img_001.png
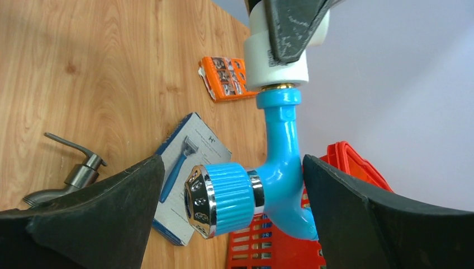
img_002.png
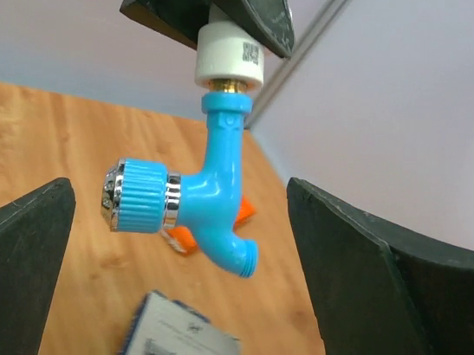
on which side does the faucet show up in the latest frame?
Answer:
Left
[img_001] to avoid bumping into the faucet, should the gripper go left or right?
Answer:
Right
